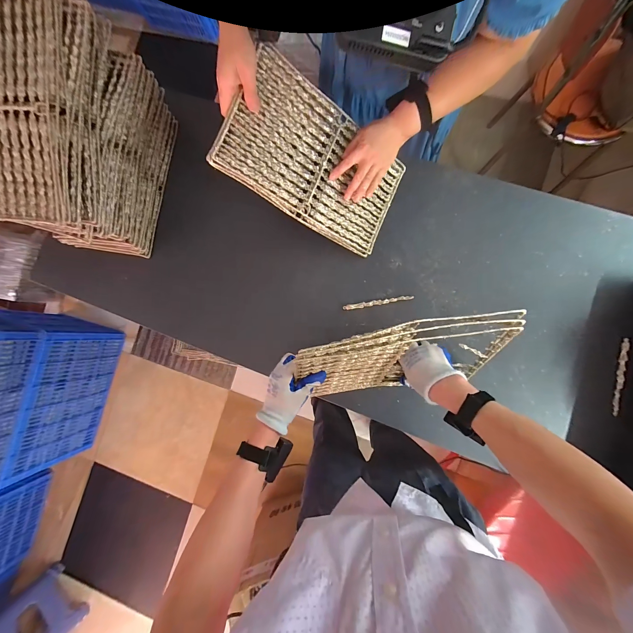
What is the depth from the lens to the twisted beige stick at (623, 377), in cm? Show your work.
Edges: (623, 338), (623, 414)
Physical span across the view ≈ 16.0 cm
Apparent span = 414 - 338 = 76 px
Focal length ≈ 270 px
Distance from the camera = focal length · physical span / apparent span = 270 · 16.0 / 76 = 56.8 cm
